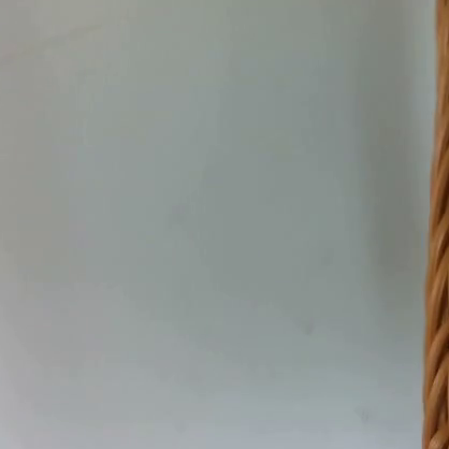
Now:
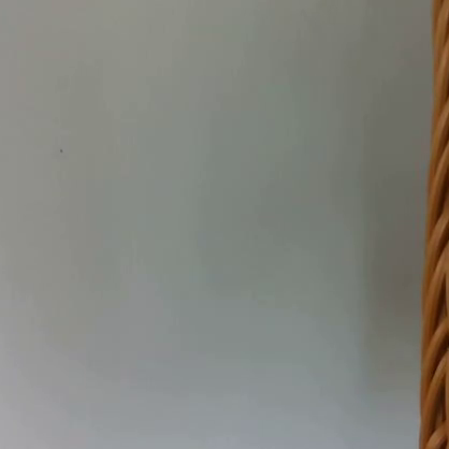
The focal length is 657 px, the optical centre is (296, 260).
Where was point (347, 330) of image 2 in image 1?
out of view
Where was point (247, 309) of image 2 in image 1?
out of view
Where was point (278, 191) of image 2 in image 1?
out of view
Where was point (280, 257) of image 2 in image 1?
out of view
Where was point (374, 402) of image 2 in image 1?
out of view
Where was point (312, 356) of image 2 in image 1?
out of view
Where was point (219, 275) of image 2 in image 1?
out of view
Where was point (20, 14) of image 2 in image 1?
out of view
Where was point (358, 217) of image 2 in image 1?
out of view
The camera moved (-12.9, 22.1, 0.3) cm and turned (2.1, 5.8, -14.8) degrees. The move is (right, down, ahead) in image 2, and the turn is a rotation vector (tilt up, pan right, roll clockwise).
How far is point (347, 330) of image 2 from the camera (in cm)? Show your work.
In image 1: out of view, so can't triangulate
Depth by eye ≈ 32.7 cm
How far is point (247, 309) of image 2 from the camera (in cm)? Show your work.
In image 1: out of view, so can't triangulate
Depth by eye ≈ 30.3 cm
